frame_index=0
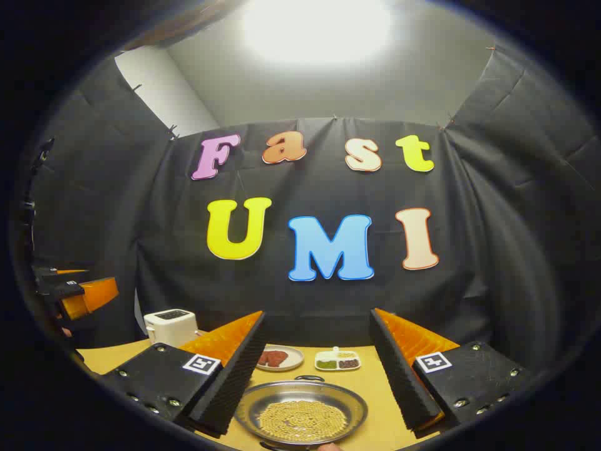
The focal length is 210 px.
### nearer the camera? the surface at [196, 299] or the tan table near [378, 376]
The tan table near [378, 376].

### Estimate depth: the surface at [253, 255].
Roughly 0.847 meters.

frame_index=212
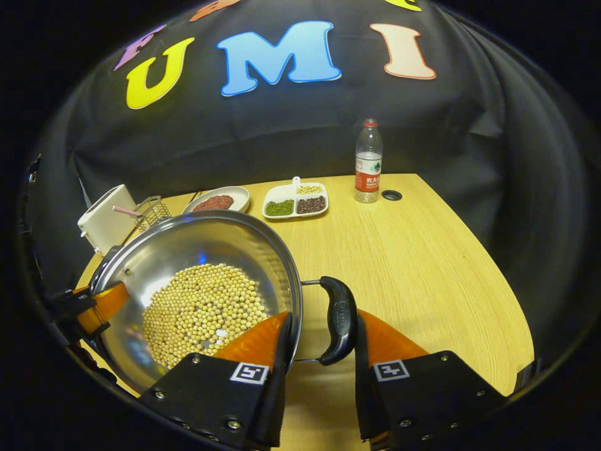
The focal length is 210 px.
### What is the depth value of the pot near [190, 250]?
Roughly 0.240 meters.

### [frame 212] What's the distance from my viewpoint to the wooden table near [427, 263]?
Roughly 0.290 meters.

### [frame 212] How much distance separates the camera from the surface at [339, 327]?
Roughly 0.103 meters.

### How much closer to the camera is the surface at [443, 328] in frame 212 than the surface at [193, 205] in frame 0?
0.759 meters.

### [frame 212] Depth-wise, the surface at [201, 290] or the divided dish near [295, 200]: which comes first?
The surface at [201, 290].

